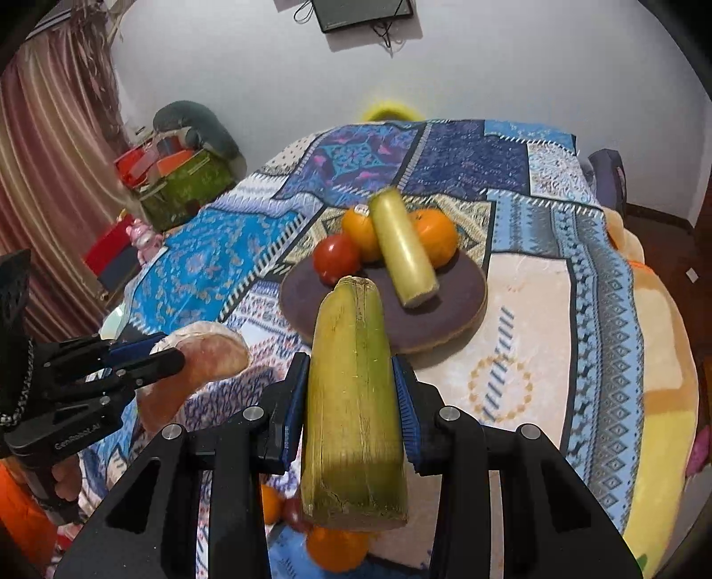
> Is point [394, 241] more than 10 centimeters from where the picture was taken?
yes
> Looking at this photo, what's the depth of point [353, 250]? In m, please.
around 0.262 meters
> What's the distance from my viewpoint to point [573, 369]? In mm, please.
around 158 millimeters
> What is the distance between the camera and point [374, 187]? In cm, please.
around 41.0 centimeters
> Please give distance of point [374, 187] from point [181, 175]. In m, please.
around 1.272 meters
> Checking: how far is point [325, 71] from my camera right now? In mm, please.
around 959 millimeters
